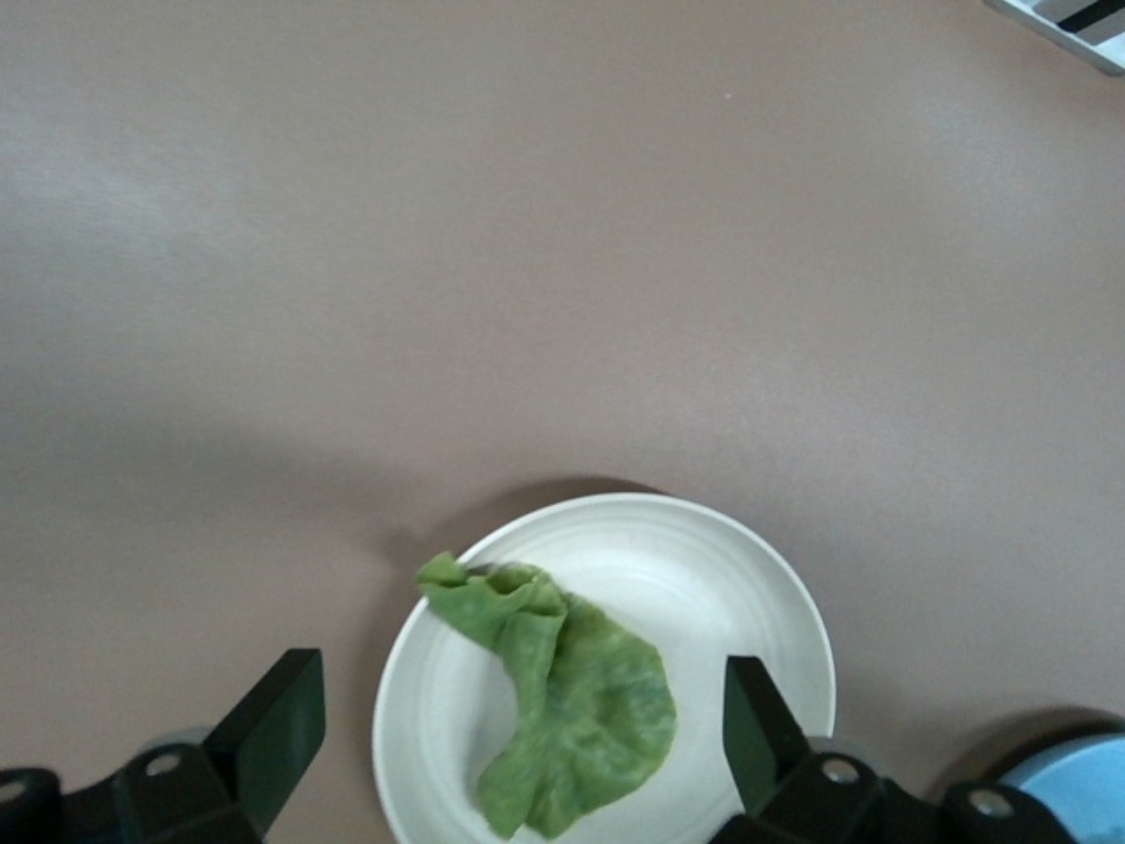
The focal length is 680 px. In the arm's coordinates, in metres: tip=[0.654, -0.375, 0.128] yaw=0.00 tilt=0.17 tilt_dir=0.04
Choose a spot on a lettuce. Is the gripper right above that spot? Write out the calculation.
Lettuce: at (570, 695)
Spot straight below the gripper: (494, 563)
Error right in the picture ~ 0.031 m
Error up in the picture ~ -0.062 m
Picture right, in the arm's axes = (cos(yaw), sin(yaw)) = (cos(0.00), sin(0.00)) = (1.000, 0.000)
Picture up, in the arm's axes = (-sin(yaw), cos(yaw)) = (0.000, 1.000)
Move = error right * picture right + error up * picture up = 0.031 * (1.000, 0.000) + (-0.062) * (0.000, 1.000) = (0.031, -0.062) m
Target = tip + move = (0.654, -0.375) + (0.031, -0.062) = (0.685, -0.437) m
Length of the move = sqrt(0.031**2 + (-0.062)**2) = 0.069 m
Lined up (within 0.02 m)? 0.069 >= 0.02, so no
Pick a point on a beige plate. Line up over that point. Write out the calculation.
Beige plate: at (739, 596)
Spot straight below the gripper: (494, 563)
Error right in the picture ~ 0.107 m
Error up in the picture ~ -0.025 m
Picture right, in the arm's axes = (cos(yaw), sin(yaw)) = (cos(0.00), sin(0.00)) = (1.000, 0.000)
Picture up, in the arm's axes = (-sin(yaw), cos(yaw)) = (0.000, 1.000)
Move = error right * picture right + error up * picture up = 0.107 * (1.000, 0.000) + (-0.025) * (0.000, 1.000) = (0.107, -0.025) m
Target = tip + move = (0.654, -0.375) + (0.107, -0.025) = (0.761, -0.400) m
Length of the move = sqrt(0.107**2 + (-0.025)**2) = 0.110 m
Lined up before the move (within 0.02 m)? 0.110 >= 0.02, so no
